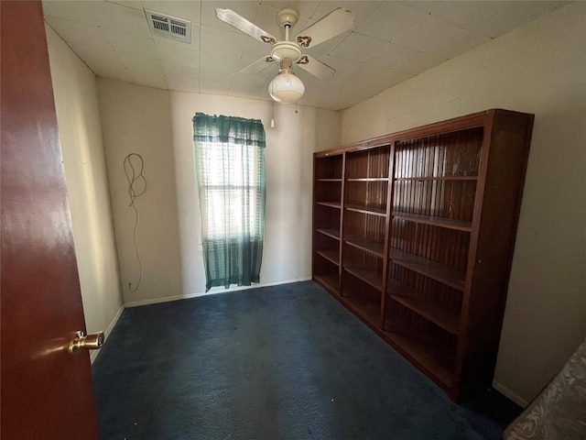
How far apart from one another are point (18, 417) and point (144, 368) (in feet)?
5.61

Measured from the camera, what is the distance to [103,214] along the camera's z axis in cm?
241

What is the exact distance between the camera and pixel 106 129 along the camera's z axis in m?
2.50

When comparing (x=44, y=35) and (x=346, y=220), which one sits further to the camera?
(x=346, y=220)

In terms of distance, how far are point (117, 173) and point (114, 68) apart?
0.98 metres

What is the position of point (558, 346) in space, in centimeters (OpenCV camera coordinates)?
(159, 75, 147)

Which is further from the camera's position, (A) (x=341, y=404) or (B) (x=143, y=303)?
(B) (x=143, y=303)

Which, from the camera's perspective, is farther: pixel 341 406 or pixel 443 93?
pixel 443 93

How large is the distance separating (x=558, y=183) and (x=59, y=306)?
2.37 metres

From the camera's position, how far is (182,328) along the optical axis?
2447mm

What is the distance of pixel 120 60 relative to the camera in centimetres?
206

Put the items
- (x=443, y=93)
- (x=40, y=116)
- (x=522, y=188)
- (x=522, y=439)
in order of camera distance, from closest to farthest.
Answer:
(x=40, y=116)
(x=522, y=439)
(x=522, y=188)
(x=443, y=93)

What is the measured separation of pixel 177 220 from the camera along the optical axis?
2895 mm

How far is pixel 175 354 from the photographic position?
2080mm

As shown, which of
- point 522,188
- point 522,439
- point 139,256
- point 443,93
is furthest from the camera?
point 139,256

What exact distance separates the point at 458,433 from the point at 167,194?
316 centimetres

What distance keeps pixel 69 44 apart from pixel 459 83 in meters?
2.98

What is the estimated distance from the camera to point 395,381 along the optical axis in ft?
5.98

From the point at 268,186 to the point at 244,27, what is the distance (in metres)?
2.06

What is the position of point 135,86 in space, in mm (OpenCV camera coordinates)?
(-1633, -1377, 2551)

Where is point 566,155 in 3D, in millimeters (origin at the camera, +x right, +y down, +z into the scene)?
(1549, -366, 1398)

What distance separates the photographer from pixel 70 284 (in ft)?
2.62

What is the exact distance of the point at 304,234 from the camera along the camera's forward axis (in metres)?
3.55
